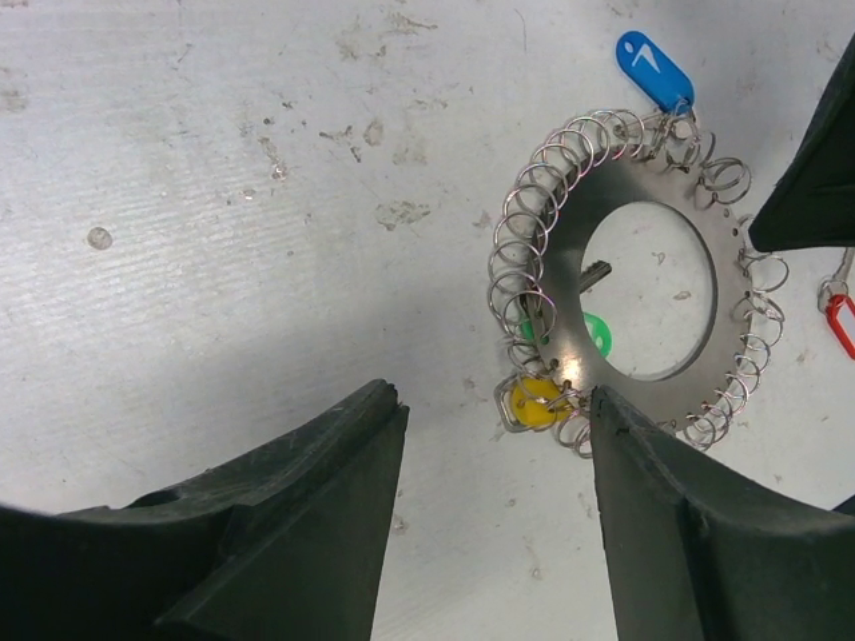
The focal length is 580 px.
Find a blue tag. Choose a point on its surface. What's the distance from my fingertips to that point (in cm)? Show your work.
Where the fingertips would meet: at (492, 393), depth ≈ 14.9 cm
Blue tag: at (653, 71), depth ≈ 27.8 cm
Forward = object depth - fingertip depth = 27.8 - 14.9 = 12.9 cm
Right of the fingertips ≈ 7.3 cm
Down from the fingertips ≈ -14.1 cm
Total distance = sqrt(forward^2 + right^2 + down^2) = sqrt(12.9^2 + 7.3^2 + (-14.1)^2) = 20.5 cm
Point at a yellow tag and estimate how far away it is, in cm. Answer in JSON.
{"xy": [535, 401], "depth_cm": 24.8}
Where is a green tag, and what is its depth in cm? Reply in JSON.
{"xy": [595, 335], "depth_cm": 26.9}
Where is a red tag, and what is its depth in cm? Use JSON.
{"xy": [848, 326], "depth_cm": 34.7}
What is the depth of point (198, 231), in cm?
19.8
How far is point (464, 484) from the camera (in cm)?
24.4
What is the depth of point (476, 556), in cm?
24.7
